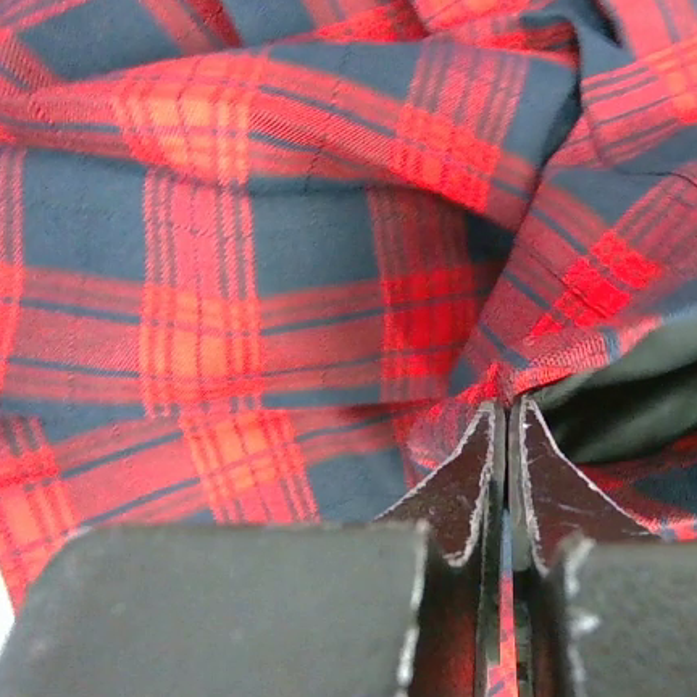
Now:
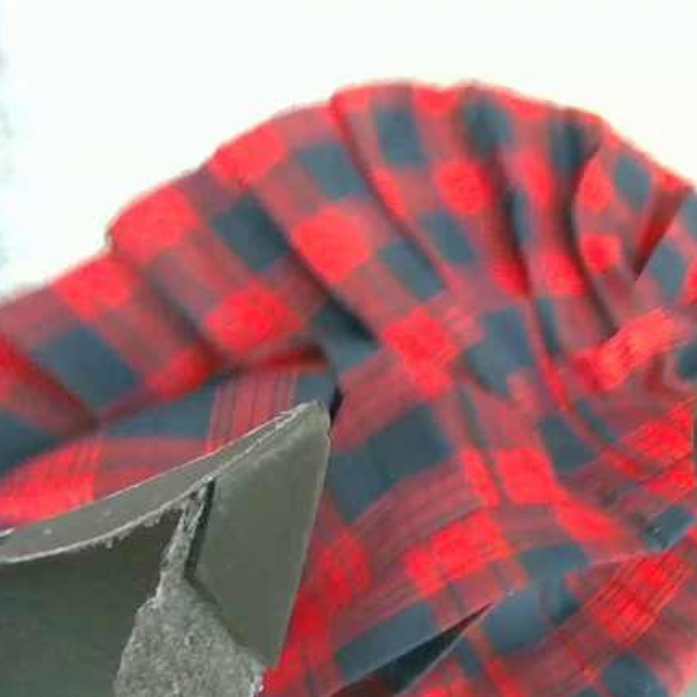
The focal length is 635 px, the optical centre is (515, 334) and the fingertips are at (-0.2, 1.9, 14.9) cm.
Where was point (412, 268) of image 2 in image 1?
out of view
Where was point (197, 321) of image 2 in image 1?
out of view
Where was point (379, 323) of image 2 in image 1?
[641, 35]
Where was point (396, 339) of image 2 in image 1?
[658, 62]
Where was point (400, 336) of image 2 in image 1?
[665, 60]
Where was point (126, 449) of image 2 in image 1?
[298, 81]
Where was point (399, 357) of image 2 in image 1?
[659, 83]
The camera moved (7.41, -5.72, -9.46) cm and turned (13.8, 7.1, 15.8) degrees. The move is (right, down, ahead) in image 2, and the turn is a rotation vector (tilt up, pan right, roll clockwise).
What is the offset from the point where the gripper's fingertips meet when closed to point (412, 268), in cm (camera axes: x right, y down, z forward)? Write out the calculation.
Match in image 1: out of view, so can't triangulate
Estimated depth ≈ 39.2 cm
Right of the camera = (x − centre x) × depth ÷ focal length = (412 − 515) × 39.2 ÷ 635 = -6.4 cm
Down from the camera = (y − centre y) × depth ÷ focal length = (268 − 334) × 39.2 ÷ 635 = -4.1 cm
From the fingertips = (right, down, depth) − fingertips = (-6.4, -4.1, 39.2) − (-0.2, 1.9, 14.9) = (-6.2, -6.0, 24.3) cm
Between the fingers? no
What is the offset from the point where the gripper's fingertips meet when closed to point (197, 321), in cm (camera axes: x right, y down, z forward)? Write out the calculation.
Match in image 1: out of view, so can't triangulate
Estimated depth ≈ 34.8 cm
Right of the camera ≈ -17.6 cm
Down from the camera ≈ -0.7 cm
From the fingertips = (right, down, depth) − fingertips = (-17.6, -0.7, 34.8) − (-0.2, 1.9, 14.9) = (-17.4, -2.6, 19.9) cm
Between the fingers? no
